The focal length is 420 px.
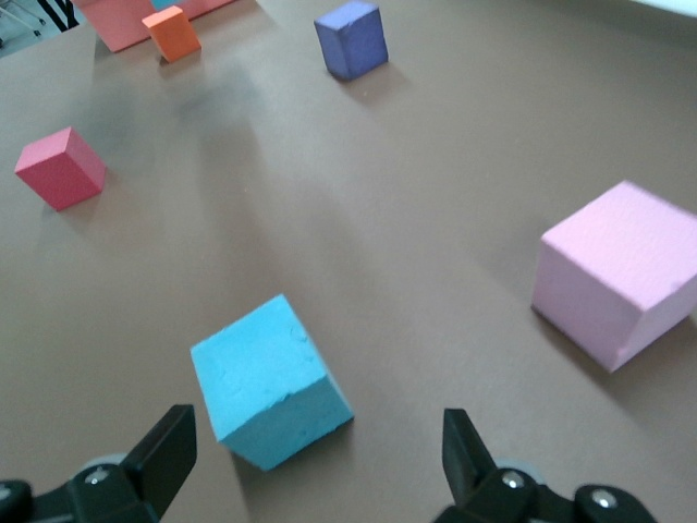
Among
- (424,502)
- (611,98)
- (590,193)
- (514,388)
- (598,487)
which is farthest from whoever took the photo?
(611,98)

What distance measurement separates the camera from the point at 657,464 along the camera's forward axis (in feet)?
0.646

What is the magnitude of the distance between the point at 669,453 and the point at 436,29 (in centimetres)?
51.7

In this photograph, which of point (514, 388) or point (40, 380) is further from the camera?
point (40, 380)

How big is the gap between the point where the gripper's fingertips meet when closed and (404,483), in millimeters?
88

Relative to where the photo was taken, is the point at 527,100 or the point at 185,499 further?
the point at 527,100

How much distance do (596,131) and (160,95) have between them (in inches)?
23.20

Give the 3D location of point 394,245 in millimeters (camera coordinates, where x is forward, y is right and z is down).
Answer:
(325, 33, -13)

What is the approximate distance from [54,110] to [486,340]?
807 mm

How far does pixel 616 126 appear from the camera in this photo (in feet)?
1.130

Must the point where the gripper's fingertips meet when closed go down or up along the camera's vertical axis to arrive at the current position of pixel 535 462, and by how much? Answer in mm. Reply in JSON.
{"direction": "down", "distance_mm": 41}

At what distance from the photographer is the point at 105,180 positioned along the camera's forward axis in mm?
516

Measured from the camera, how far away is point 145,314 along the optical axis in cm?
35.0

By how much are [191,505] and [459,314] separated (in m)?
0.197

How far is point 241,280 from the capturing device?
0.345m

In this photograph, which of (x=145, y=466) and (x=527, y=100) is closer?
(x=145, y=466)

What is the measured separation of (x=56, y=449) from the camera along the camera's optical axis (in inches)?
11.40

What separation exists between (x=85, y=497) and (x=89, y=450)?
9.01 inches

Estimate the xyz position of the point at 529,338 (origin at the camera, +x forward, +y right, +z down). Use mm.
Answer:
(252, 107, 45)

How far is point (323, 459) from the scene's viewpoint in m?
0.239

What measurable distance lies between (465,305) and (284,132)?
0.993 feet

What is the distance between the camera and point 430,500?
21.2cm

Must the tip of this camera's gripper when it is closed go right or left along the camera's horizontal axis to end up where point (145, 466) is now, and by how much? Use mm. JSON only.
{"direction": "left", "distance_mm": 45}

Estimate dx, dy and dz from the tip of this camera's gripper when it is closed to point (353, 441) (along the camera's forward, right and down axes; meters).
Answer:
(0.077, 0.012, 0.043)

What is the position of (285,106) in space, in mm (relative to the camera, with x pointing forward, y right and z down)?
(511, -80, -191)

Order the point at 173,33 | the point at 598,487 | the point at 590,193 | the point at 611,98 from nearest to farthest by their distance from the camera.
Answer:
the point at 598,487 → the point at 590,193 → the point at 611,98 → the point at 173,33

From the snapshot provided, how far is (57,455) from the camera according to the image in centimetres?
28.6
